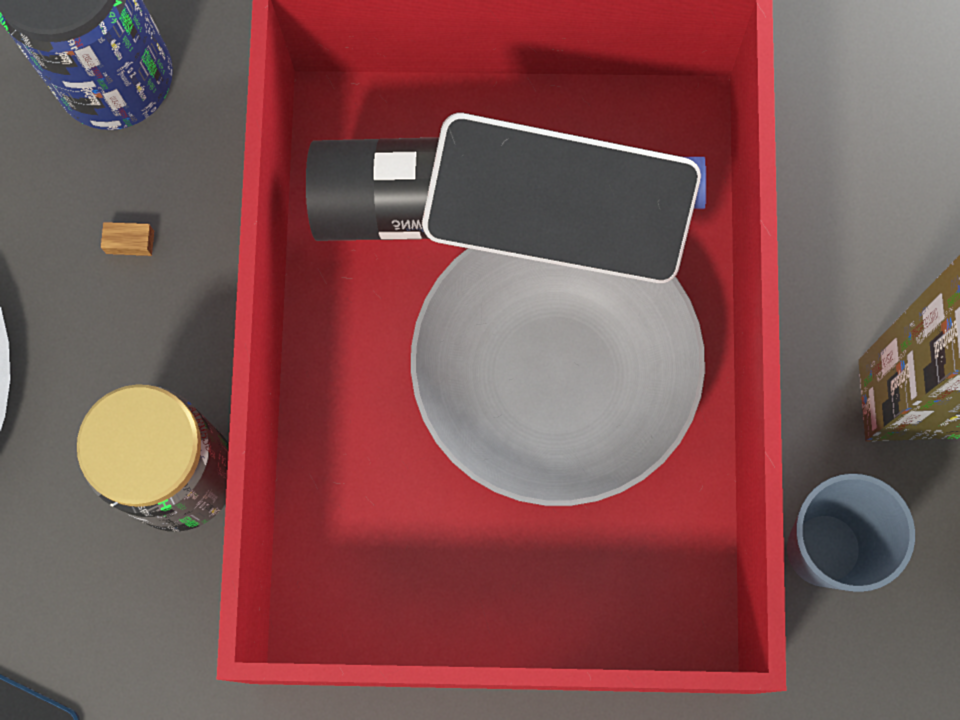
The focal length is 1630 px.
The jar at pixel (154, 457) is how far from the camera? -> Approximately 35.0 inches.
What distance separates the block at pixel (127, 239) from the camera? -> It's about 40.3 inches away.
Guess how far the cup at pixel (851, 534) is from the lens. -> 38.8 inches.
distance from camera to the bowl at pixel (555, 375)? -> Its depth is about 39.7 inches.
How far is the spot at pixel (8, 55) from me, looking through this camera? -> Somewhere near 42.0 inches.
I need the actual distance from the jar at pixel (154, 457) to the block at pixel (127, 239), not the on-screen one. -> Just about 7.5 inches.
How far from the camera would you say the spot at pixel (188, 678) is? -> 38.6 inches from the camera.
